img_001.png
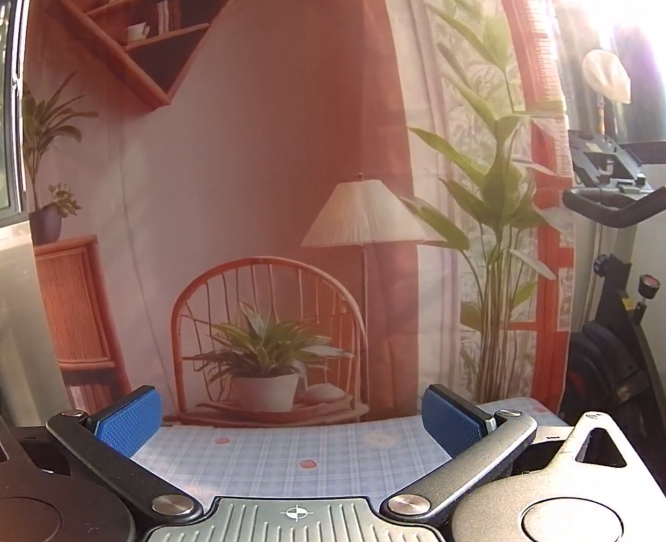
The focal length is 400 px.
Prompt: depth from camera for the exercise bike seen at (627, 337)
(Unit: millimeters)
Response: roughly 739 millimeters

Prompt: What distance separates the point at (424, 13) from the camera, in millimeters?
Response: roughly 699 millimeters

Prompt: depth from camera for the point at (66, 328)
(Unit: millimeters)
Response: roughly 780 millimeters

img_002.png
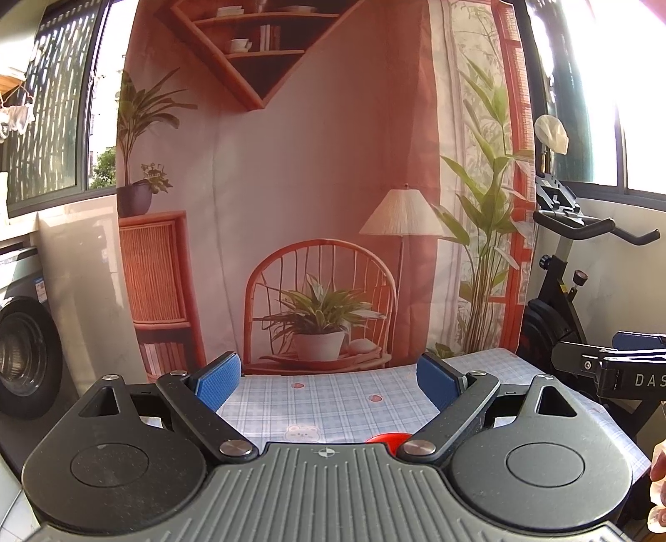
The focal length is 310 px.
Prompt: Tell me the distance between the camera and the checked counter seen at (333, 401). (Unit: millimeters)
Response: roughly 649 millimeters

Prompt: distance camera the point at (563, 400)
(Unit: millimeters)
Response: roughly 69 millimeters

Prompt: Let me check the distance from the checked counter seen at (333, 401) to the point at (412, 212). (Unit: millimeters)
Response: roughly 511 millimeters

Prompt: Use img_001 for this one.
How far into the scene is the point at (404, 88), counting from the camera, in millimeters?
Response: roughly 728 millimeters

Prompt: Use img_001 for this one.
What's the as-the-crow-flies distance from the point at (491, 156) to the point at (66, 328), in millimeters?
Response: roughly 1022 millimeters

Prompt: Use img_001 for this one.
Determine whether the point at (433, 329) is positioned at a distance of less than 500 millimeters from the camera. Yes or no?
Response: no

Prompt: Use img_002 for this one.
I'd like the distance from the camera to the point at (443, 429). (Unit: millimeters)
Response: roughly 66 millimeters

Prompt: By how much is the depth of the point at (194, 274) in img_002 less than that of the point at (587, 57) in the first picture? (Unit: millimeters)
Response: 287 millimeters

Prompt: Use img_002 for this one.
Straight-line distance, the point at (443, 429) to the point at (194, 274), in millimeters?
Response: roughly 772 millimeters

